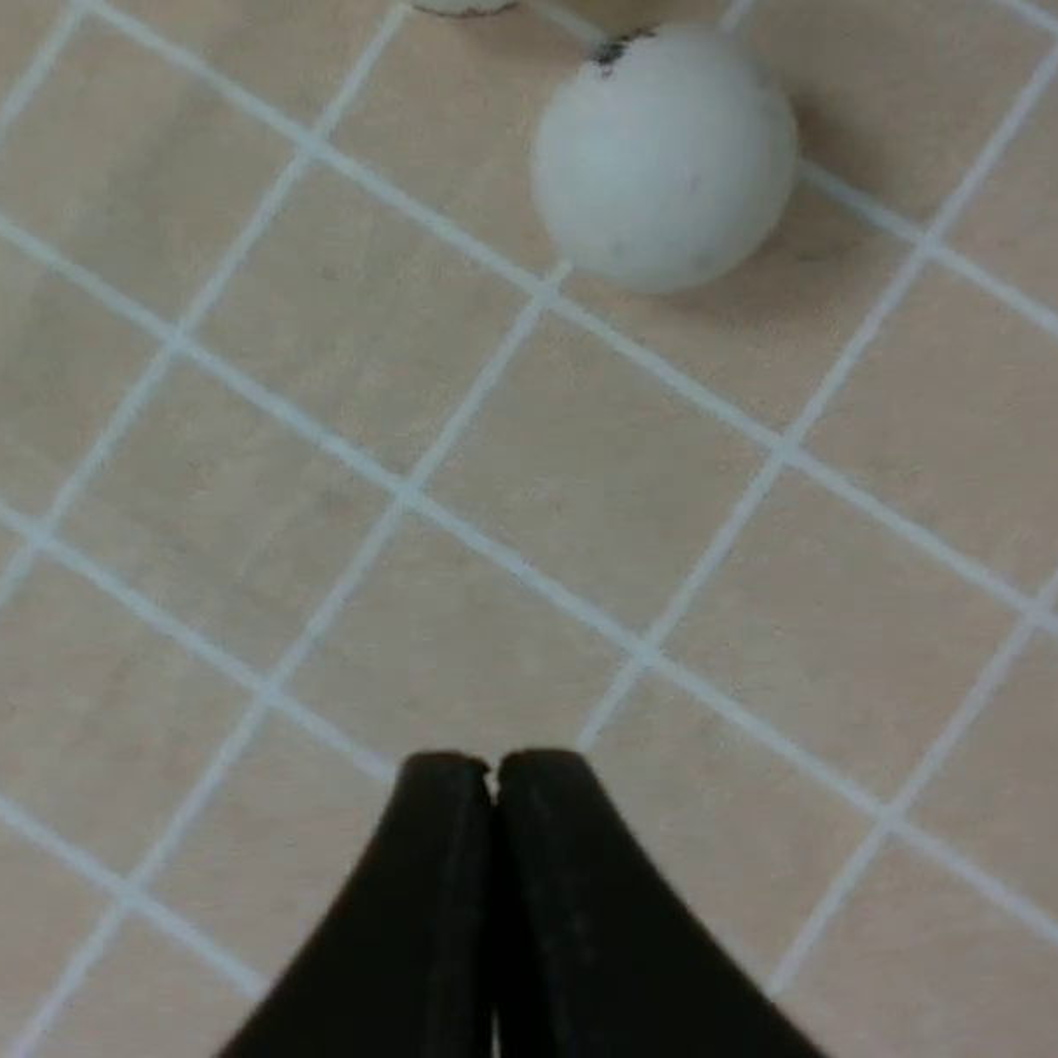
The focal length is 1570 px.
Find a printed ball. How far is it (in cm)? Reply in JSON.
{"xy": [667, 124], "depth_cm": 22.3}
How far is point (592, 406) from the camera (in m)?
0.261
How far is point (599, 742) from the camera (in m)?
0.259
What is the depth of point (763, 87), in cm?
23.0
